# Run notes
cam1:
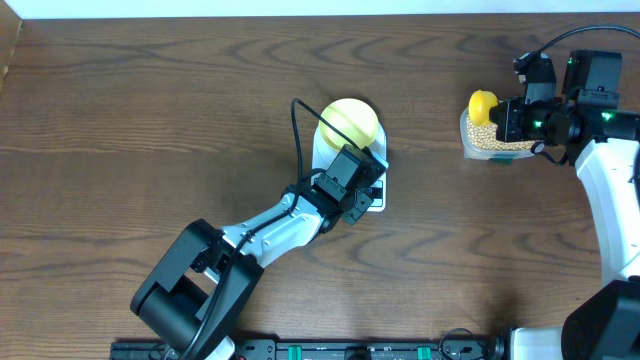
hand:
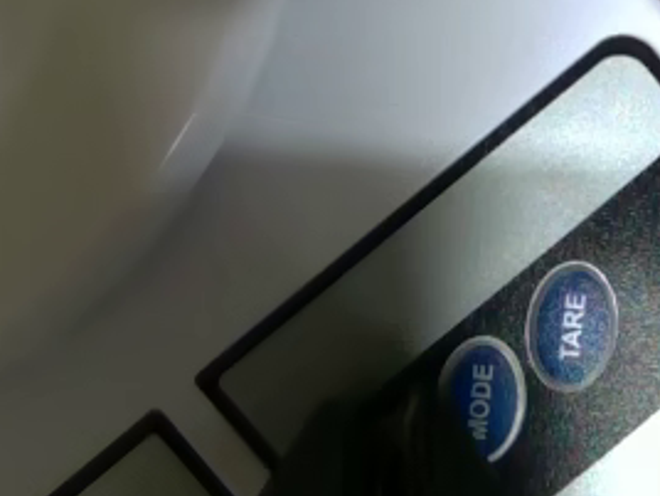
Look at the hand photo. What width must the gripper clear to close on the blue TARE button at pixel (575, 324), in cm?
I'd put it at 1.1 cm.
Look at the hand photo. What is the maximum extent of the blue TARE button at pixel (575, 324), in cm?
About 1.6 cm.
